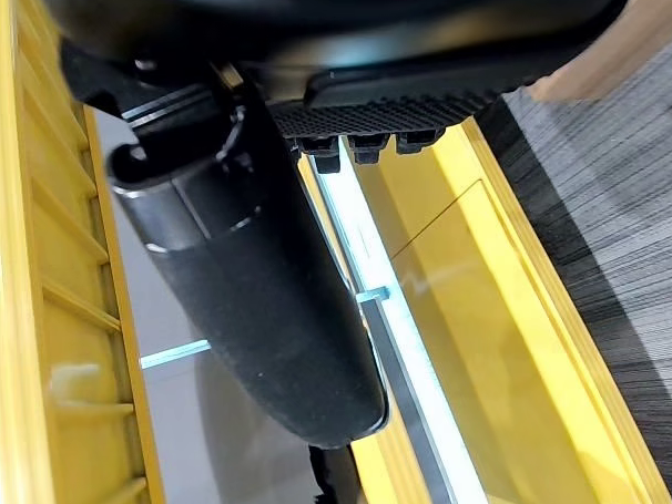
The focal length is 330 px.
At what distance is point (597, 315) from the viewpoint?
689 mm

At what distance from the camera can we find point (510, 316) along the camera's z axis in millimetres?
660

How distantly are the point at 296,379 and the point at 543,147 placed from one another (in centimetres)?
83.1

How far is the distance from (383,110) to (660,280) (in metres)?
0.761

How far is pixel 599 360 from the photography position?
0.550 metres

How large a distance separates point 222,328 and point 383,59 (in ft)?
0.177

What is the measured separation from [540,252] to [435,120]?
2.068ft

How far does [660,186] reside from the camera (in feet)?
1.834

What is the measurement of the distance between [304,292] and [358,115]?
4.5 centimetres

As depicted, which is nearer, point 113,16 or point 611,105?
point 113,16

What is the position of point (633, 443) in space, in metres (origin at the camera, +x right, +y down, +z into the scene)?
(0.463, 0.299, 0.512)

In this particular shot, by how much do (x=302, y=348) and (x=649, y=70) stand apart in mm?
767

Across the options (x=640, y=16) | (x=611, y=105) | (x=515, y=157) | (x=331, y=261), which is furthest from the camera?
(x=515, y=157)

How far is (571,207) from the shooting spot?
69.4cm

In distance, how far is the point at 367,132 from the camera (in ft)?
0.316

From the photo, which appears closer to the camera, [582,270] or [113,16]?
[113,16]

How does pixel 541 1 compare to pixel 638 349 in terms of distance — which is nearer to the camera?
pixel 541 1

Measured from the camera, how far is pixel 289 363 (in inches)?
2.67

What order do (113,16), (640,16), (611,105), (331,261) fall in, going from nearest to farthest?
(113,16) < (331,261) < (640,16) < (611,105)

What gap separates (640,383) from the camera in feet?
2.103

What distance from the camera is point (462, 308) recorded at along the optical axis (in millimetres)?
778

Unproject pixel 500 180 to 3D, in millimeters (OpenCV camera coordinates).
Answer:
(317, -141, 650)

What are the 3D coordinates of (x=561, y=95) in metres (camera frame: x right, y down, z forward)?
(0.373, -0.260, 0.558)
